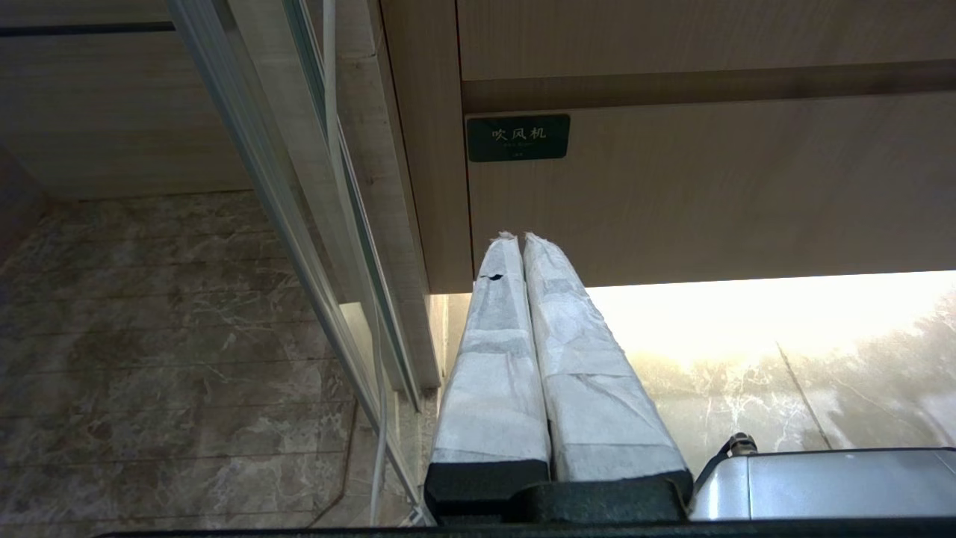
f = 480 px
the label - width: 1.8 inches
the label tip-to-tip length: 4.0 inches
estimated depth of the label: 18.7 inches
